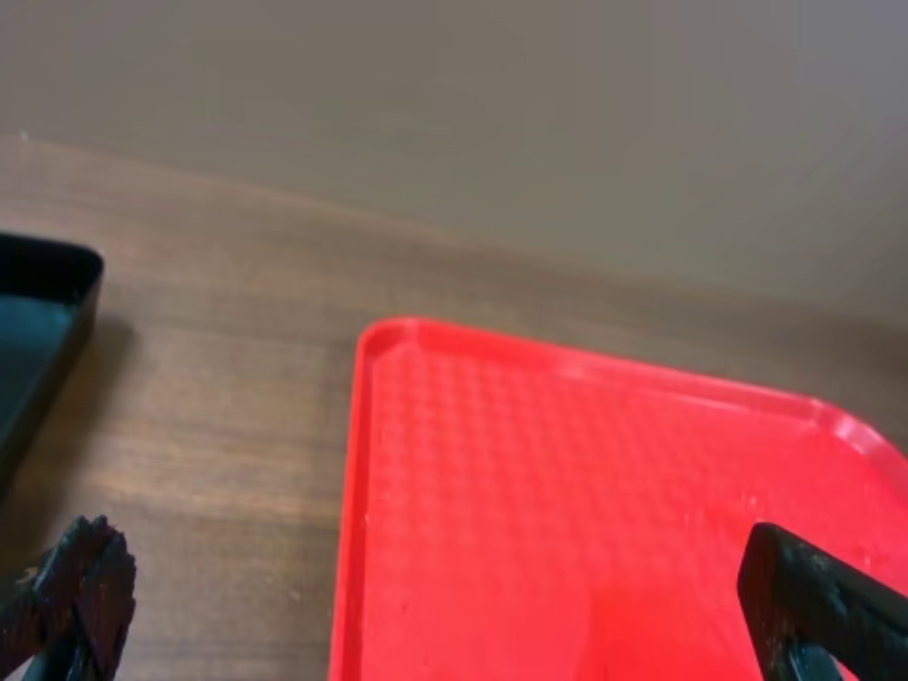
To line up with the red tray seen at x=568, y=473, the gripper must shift right.
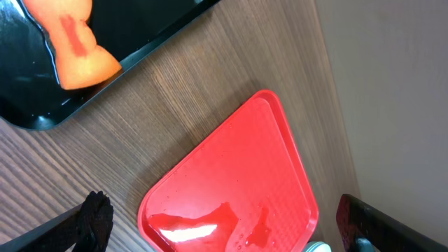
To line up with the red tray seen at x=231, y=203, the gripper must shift right.
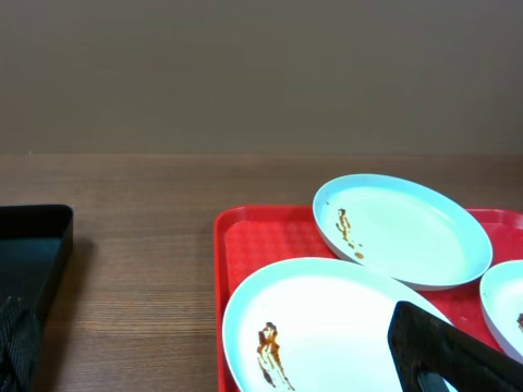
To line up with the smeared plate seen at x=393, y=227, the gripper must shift right.
